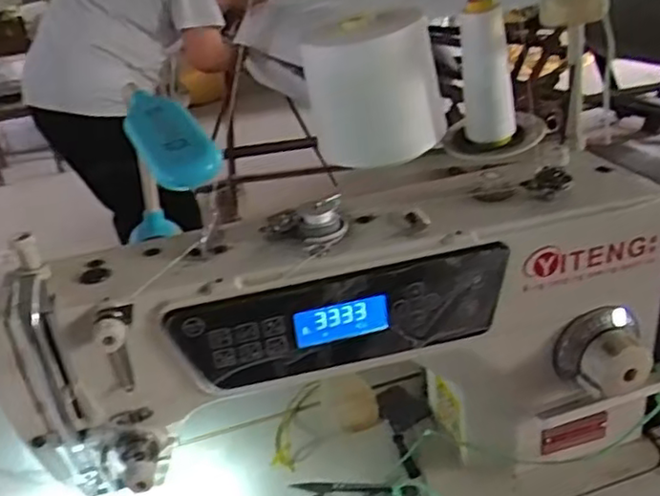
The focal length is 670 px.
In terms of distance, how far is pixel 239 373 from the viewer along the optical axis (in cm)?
39.6

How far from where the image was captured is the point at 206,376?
39.0 cm

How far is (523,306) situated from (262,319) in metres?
0.168

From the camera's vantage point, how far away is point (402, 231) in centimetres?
40.8

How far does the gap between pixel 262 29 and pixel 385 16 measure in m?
1.035

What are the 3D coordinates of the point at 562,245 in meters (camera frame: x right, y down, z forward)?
(0.144, -0.002, 0.412)

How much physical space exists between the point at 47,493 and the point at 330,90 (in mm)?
475

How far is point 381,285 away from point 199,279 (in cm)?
10.6

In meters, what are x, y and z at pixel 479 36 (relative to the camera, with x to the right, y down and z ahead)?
(0.153, -0.215, 0.679)

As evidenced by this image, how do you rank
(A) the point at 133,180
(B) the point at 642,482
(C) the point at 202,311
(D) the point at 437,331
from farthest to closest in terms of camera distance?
(A) the point at 133,180 > (B) the point at 642,482 > (D) the point at 437,331 > (C) the point at 202,311

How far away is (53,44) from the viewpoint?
1.497 meters

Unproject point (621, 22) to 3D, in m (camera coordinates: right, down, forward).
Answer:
(1.125, -0.871, 2.562)

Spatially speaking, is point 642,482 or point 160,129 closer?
point 160,129

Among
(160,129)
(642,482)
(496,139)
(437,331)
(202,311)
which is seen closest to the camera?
(160,129)

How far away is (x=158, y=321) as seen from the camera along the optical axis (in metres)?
0.374

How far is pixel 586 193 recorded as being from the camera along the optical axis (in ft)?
1.379

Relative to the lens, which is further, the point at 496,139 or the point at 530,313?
the point at 496,139

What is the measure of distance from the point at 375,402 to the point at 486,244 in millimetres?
208

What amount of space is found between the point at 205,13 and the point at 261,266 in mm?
1246

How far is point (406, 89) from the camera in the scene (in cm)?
71.2

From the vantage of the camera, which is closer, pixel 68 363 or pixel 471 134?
pixel 68 363

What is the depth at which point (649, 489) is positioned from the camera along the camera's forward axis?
0.469 m

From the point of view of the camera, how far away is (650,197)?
1.363 feet
